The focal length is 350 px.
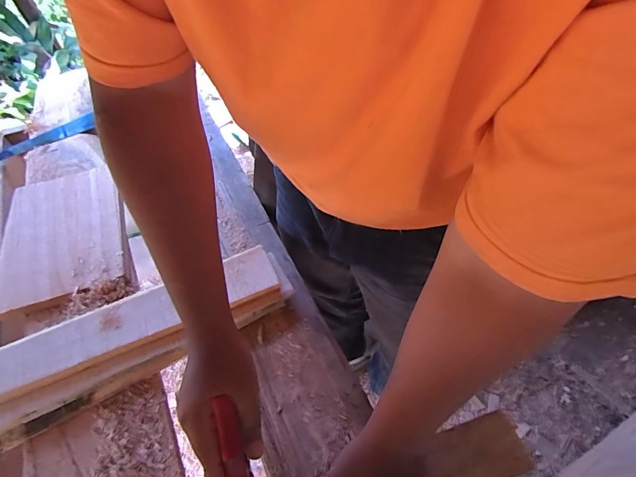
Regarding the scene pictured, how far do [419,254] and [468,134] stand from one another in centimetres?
25.4

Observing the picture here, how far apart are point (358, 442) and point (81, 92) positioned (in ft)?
3.981

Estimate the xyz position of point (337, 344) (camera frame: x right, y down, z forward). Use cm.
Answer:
(2.7, 15.9, 51.3)

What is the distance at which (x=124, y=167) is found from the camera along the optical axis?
277 mm

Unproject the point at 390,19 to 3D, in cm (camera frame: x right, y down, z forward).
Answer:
(3.2, -9.8, 16.1)

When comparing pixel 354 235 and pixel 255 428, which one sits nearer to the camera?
pixel 255 428

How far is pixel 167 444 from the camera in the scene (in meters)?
0.415

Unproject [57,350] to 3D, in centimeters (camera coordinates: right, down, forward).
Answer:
(-33.9, 14.5, 42.7)

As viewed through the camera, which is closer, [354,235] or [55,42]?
[354,235]

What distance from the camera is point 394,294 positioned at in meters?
0.529

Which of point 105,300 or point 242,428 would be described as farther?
point 105,300

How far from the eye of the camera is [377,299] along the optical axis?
22.92 inches

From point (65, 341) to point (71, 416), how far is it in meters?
0.098

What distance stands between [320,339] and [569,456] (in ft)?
3.211

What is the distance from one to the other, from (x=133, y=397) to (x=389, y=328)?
0.424m

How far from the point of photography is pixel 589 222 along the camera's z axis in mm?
160

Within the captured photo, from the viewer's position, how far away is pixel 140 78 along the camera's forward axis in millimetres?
265

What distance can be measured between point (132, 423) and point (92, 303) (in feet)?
0.639

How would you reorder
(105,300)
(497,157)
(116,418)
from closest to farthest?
1. (497,157)
2. (116,418)
3. (105,300)

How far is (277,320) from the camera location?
53.2 centimetres

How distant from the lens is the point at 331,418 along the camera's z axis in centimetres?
44.8

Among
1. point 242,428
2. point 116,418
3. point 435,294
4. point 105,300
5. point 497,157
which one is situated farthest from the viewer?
point 105,300

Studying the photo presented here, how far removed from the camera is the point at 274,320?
53.2cm
